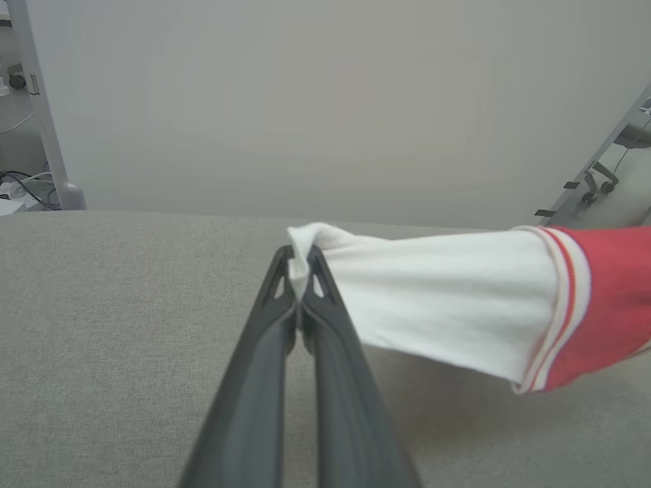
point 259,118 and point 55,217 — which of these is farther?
point 259,118

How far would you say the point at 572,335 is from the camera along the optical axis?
0.143m

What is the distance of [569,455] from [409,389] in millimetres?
164

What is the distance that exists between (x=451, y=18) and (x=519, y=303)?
0.597 m

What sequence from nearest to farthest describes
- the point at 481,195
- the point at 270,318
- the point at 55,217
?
the point at 270,318, the point at 55,217, the point at 481,195

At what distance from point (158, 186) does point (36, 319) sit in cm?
42.3

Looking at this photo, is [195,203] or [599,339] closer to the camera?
[599,339]

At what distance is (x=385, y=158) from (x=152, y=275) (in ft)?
1.764

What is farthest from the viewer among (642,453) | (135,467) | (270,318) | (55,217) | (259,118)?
(259,118)

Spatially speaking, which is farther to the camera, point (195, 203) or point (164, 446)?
point (195, 203)

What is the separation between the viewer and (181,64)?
0.509m

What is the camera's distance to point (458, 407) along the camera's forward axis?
339mm

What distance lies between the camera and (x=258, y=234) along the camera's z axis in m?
0.456

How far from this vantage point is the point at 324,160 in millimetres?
694

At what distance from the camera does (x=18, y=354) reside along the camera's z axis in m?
0.257

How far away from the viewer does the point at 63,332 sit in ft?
0.923

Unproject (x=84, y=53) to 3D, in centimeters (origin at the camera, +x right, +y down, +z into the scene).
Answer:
(-38.2, -30.6, 46.4)

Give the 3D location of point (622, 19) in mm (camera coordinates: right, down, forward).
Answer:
(543, -410, 621)

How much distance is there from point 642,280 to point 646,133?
206.5 cm

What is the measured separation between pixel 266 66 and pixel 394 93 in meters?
0.244

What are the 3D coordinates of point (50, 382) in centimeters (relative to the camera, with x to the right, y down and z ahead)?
(-23.0, 11.8, 24.9)

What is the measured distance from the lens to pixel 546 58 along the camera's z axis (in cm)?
64.2

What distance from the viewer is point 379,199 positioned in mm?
799
